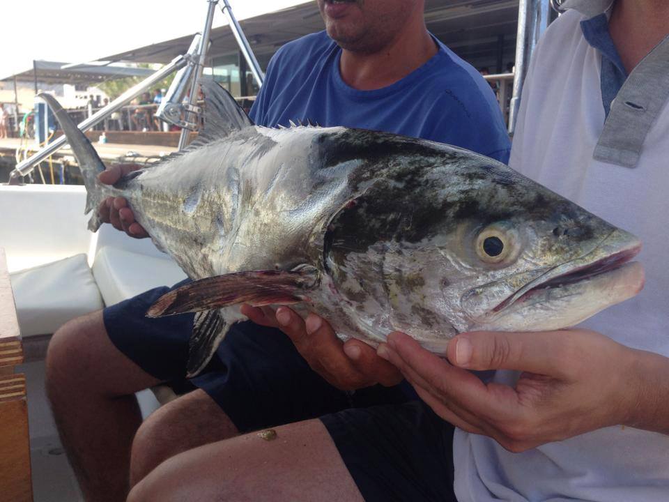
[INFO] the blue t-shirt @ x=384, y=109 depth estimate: 6 feet
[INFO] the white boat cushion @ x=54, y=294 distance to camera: 8 feet
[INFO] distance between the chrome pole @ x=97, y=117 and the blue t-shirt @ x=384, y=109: 5 feet
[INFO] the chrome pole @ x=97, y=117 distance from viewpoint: 10 feet
